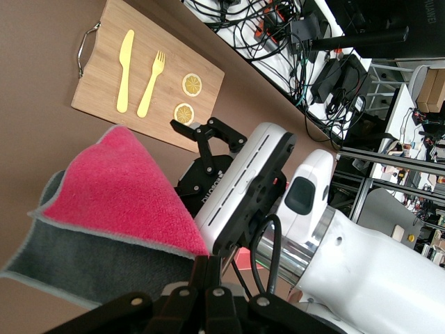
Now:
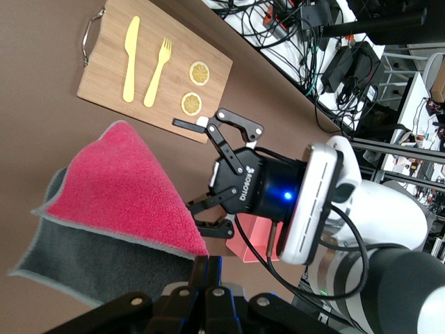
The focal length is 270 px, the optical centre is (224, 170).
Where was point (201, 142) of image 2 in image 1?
[192, 152]
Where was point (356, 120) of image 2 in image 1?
[345, 129]
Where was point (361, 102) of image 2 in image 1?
[350, 112]
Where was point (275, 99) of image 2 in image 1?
[266, 110]
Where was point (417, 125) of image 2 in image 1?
[404, 134]
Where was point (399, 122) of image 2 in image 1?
[386, 131]
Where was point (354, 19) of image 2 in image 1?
[342, 33]
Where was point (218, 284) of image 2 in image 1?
on the gripper
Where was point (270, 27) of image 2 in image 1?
[261, 40]
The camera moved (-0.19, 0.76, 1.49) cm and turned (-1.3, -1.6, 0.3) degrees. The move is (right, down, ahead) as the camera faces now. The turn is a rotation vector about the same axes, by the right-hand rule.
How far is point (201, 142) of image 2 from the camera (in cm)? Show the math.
Same point in image 1: (192, 152)
Lens distortion: small
Corrected for the turn = (192, 152) rotated by (1.3, 1.6, -0.3) degrees = (199, 146)
Parallax in y = 146 - 142 = 4 px, too small to triangulate
Estimated depth ≈ 76.2 cm
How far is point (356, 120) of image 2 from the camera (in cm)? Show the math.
Same point in image 1: (345, 129)
Lens distortion: small
Corrected for the turn = (345, 129) rotated by (1.3, 1.6, -0.3) degrees = (354, 121)
Parallax in x = 354 - 356 = -2 px, too small to triangulate
Estimated depth ≈ 136.3 cm
